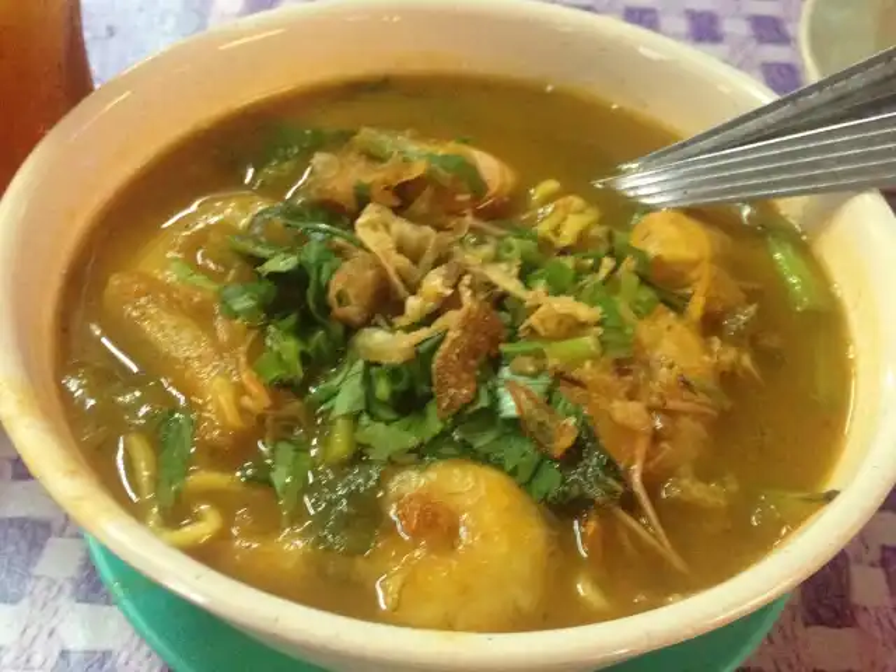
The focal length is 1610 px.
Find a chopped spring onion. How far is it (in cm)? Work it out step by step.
Location: (797, 273)
Edge pixels: (773, 231), (818, 310)
Apparent span = √((818 - 773)² + (310 - 231)²) = 91 px
Physical span ≈ 2.1 cm
Distance from the camera = focal length · physical span / apparent span = 1610 · 2.1 / 91 = 37.2 cm
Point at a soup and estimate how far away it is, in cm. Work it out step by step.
Location: (451, 363)
Edge pixels: (65, 312), (843, 413)
Apparent span = √((843 - 65)² + (413 - 312)²) = 785 px
Physical span ≈ 16.3 cm
Distance from the camera = focal length · physical span / apparent span = 1610 · 16.3 / 785 = 33.4 cm
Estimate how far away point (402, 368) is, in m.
0.33
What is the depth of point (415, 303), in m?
0.34
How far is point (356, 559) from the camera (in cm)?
30.9
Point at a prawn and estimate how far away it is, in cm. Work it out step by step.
Location: (461, 549)
Edge pixels: (384, 501), (542, 595)
Apparent span = √((542 - 384)² + (595 - 501)²) = 184 px
Physical span ≈ 3.5 cm
Distance from the camera = focal length · physical span / apparent span = 1610 · 3.5 / 184 = 30.6 cm
